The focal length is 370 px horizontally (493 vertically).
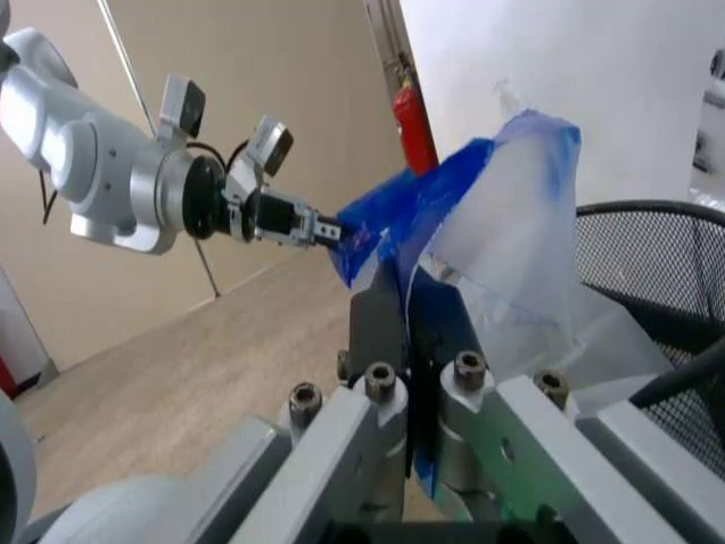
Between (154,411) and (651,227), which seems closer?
(651,227)

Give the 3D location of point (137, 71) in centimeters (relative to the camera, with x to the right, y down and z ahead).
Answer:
(-122.7, -81.9, 197.4)

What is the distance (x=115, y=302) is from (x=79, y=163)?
2296 millimetres

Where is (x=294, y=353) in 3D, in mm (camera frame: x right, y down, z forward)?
(-212, 189, 1137)

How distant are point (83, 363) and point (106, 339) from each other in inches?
8.58

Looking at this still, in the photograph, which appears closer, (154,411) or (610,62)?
(610,62)

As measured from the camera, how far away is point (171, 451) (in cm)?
97.3

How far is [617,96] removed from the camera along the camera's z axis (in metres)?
0.490

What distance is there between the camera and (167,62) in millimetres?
1999

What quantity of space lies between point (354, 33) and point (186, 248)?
4.623 feet

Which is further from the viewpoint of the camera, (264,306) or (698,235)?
(264,306)

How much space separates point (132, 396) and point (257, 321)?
53.7 centimetres

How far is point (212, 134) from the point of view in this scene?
2.119m

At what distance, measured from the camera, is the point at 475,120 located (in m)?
0.809

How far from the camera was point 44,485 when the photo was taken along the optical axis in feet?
3.785

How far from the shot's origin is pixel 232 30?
2050mm

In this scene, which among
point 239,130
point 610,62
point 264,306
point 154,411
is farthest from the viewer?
point 239,130

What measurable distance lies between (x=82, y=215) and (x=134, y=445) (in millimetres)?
933

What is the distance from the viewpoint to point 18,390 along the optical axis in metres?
2.437

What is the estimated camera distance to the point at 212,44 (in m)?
2.039

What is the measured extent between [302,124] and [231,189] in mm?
1975

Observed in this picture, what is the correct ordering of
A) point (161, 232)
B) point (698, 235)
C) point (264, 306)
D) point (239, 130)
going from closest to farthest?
point (698, 235) < point (161, 232) < point (264, 306) < point (239, 130)

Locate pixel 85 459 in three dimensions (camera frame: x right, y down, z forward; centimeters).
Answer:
(-89.9, 45.6, 116.9)
